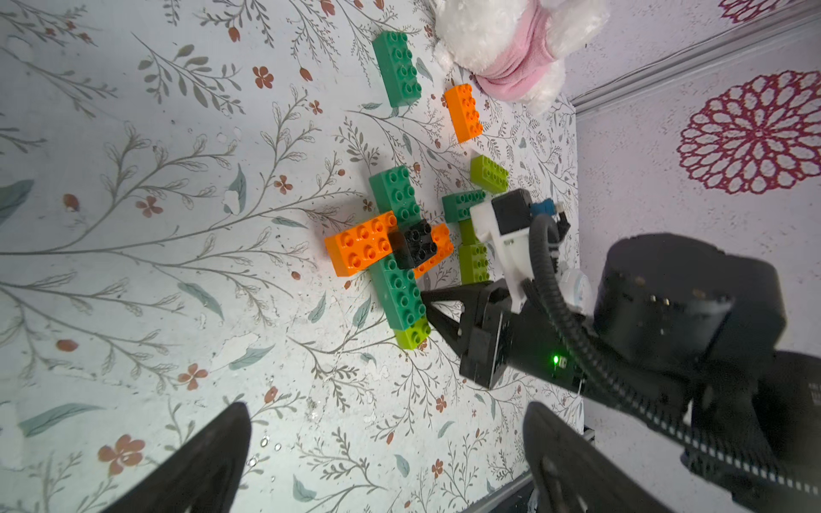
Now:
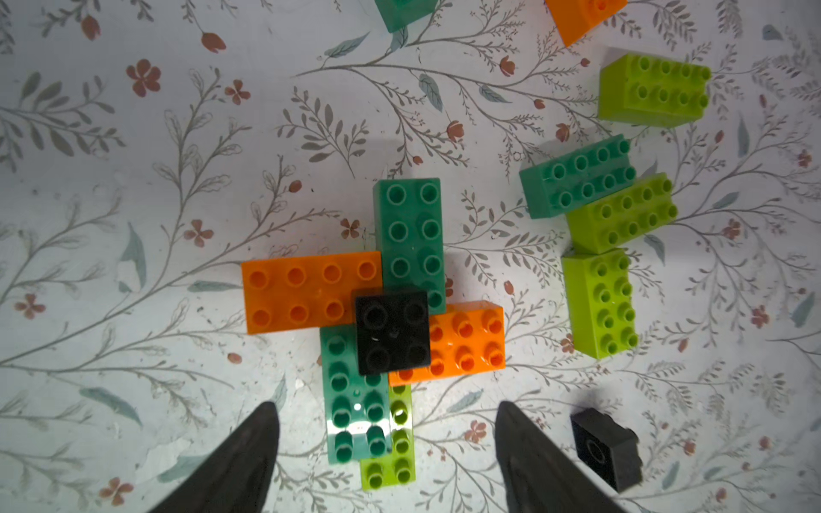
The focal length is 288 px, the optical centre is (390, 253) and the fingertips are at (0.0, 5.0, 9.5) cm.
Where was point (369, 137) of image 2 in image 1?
[379, 157]
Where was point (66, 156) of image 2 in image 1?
[201, 106]
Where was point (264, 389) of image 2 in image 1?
[312, 300]
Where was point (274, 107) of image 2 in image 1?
[334, 123]
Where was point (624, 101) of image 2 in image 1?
[482, 175]
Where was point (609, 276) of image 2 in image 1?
[479, 256]
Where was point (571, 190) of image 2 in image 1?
[465, 209]
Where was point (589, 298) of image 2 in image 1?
[472, 266]
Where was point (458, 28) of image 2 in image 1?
[419, 117]
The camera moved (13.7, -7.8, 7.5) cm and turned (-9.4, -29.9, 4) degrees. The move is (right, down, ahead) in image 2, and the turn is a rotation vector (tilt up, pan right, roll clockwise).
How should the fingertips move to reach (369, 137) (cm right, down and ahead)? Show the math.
Same point in image 1: (379, 157)
Lens distortion: small
With the camera's turn undone = (379, 157) rotated by (9.4, 29.9, -4) degrees = (537, 79)
Parallax in x = 537 - 369 = 168 px
Pixels from centre = 537 - 390 = 147 px
Depth = (focal length * move right - pixels from centre * move ahead) / parallax = (288 * 13.7 - 147 * 7.5) / 168 = (3945.6 - 1102.5) / 168 = 2843.1 / 168 = 16.9 cm
Right of the camera ≈ -1.3 cm
Down from the camera ≈ -6.5 cm
From the fingertips = (right, down, depth) - fingertips = (-1.3, -6.5, 16.9) - (0.0, 5.0, 9.5) = (-1.3, -11.5, 7.4) cm
If I closed now, would that point be between the fingertips? no
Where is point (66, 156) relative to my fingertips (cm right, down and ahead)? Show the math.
Same point in image 1: (201, 106)
Lens distortion: small
With the camera's turn undone = (201, 106) rotated by (9.4, 29.9, -4) degrees = (356, 82)
Parallax in x = 356 - 66 = 290 px
Pixels from centre = 356 - 390 = -34 px
Depth = (focal length * move right - pixels from centre * move ahead) / parallax = (288 * 13.7 - (-34) * 7.5) / 290 = (3945.6 - (-255)) / 290 = 4200.6 / 290 = 14.5 cm
Right of the camera ≈ -16.4 cm
Down from the camera ≈ -4.6 cm
From the fingertips = (right, down, depth) - fingertips = (-16.4, -4.6, 14.5) - (0.0, 5.0, 9.5) = (-16.4, -9.6, 5.0) cm
If I closed now, would that point be between the fingertips? no
